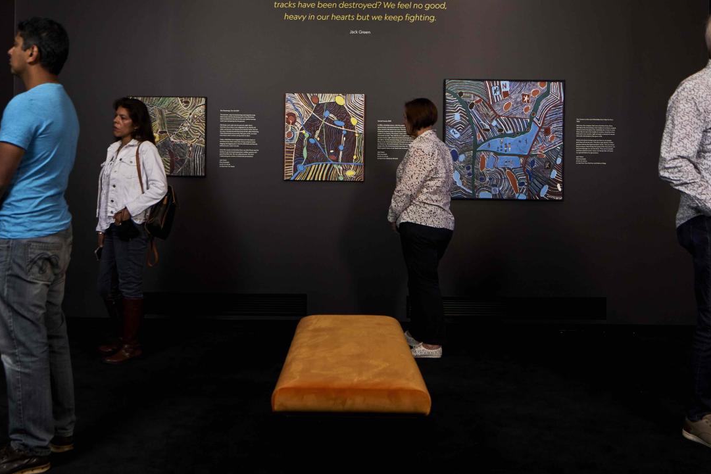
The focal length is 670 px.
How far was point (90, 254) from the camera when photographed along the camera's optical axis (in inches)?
227

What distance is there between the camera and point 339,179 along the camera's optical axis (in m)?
5.75

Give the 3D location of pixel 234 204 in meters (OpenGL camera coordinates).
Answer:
(-1.05, 0.28, -5.73)

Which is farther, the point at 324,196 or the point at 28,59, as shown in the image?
the point at 324,196

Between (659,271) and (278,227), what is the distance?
10.9 ft

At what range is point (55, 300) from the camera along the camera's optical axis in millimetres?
2751

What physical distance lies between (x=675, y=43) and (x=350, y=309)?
3.63 metres

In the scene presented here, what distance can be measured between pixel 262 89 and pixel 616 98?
3.08 m

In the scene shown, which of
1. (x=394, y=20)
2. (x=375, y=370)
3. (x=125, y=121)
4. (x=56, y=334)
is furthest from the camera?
(x=394, y=20)

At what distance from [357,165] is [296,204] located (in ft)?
2.04

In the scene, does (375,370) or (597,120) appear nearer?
(375,370)

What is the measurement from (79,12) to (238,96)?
1.58 meters

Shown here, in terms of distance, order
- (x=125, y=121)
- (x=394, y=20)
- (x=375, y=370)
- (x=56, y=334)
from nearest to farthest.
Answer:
1. (x=375, y=370)
2. (x=56, y=334)
3. (x=125, y=121)
4. (x=394, y=20)

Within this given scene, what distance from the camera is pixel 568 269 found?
5.83 m

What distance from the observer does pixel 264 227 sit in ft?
18.9

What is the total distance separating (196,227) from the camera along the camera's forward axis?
5.73m

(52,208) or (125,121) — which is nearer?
(52,208)

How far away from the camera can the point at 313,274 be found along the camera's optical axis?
19.0ft

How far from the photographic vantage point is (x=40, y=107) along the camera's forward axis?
2502 millimetres

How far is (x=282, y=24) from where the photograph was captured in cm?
571

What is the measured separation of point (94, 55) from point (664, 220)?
5.16 metres

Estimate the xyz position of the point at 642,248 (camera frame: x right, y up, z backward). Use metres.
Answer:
(2.47, -0.10, -5.83)

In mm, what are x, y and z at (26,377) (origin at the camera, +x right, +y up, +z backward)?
(-1291, -550, -2613)
